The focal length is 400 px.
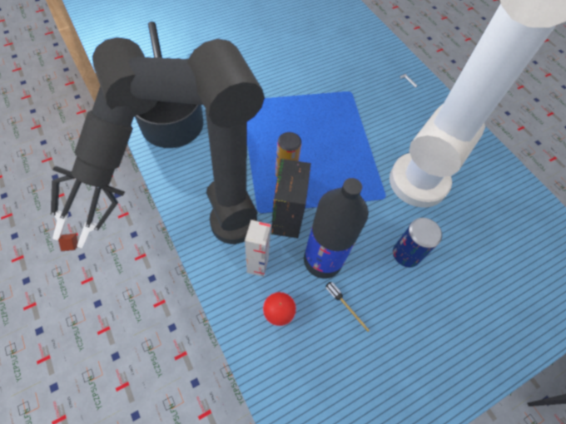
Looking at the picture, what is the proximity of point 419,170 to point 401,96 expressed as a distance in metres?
0.330

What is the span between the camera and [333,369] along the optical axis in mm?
784

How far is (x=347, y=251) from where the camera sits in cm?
75.1

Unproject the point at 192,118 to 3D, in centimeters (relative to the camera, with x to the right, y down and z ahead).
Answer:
(-21.9, -22.7, 96.1)

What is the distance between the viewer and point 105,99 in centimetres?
59.0

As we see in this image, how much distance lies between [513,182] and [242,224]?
0.700m

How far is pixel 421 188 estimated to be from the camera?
949 mm

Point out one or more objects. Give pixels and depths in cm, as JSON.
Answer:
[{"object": "screwdriver", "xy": [339, 297], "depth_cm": 83.5}, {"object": "box", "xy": [290, 198], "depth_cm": 77.3}, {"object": "cube", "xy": [68, 242], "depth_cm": 68.0}, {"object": "can", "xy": [417, 242], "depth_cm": 79.2}]

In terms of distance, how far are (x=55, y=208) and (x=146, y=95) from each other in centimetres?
25.7

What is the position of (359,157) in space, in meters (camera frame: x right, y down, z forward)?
(0.196, -0.140, 1.028)

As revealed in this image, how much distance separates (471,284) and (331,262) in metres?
0.339

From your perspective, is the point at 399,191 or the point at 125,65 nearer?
the point at 125,65

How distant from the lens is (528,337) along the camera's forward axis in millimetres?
837

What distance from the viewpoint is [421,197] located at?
942mm

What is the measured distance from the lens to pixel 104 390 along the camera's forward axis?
1533mm

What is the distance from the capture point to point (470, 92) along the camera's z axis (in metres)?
0.695

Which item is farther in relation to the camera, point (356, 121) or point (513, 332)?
point (356, 121)
